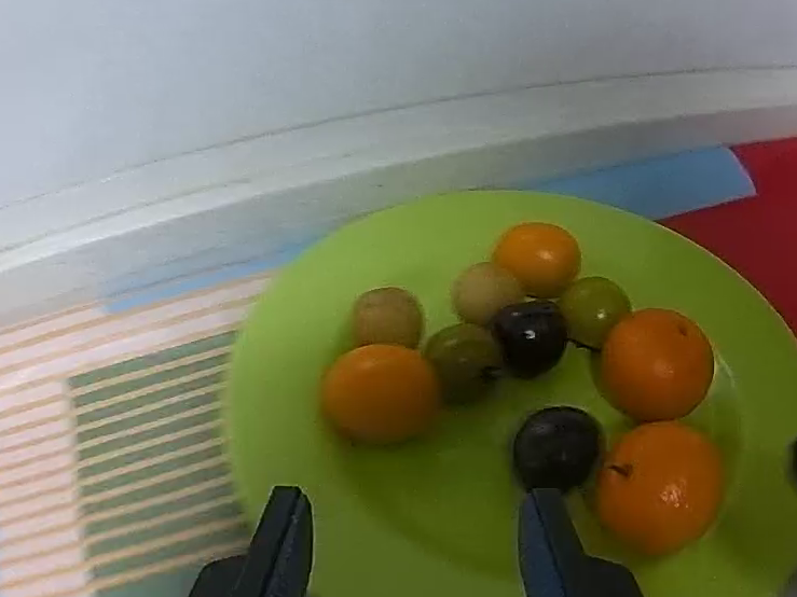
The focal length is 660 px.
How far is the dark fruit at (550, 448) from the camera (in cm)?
20.8
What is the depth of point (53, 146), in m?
0.22
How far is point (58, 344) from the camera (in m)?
0.24
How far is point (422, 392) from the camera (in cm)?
21.0
